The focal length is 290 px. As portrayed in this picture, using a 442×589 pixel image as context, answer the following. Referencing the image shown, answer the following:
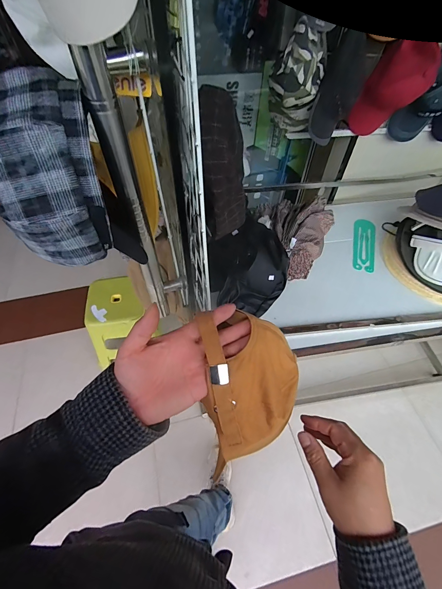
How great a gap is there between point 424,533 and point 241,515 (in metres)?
0.708

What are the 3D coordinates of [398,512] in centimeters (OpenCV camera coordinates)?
(69.0, 84.8, 113.2)

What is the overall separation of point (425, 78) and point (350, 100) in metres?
0.173

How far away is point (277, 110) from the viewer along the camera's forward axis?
2.914 feet

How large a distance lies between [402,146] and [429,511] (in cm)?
138.7

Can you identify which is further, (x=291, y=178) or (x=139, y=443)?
(x=291, y=178)

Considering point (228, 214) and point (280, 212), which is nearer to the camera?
point (228, 214)

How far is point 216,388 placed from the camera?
0.305m

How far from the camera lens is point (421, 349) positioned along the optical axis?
146.1 cm

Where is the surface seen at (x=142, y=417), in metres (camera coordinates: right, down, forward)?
(-0.079, 0.124, 0.293)

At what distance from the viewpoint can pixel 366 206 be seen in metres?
1.156

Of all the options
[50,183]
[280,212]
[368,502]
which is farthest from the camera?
[280,212]

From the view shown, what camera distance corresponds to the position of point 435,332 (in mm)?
832

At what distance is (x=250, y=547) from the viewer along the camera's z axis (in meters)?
1.040

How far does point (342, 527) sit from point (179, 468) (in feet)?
3.450

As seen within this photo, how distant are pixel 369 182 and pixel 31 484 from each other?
1.358 meters

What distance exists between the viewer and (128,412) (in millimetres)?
274

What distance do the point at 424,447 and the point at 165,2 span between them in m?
1.562

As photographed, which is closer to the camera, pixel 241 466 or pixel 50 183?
pixel 50 183

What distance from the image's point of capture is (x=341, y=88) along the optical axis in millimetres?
744

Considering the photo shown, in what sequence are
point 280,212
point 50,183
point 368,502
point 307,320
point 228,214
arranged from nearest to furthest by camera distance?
point 368,502 → point 50,183 → point 228,214 → point 307,320 → point 280,212

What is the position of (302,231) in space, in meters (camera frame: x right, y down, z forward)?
(0.262, -0.204, 0.933)

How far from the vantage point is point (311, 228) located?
37.91 inches
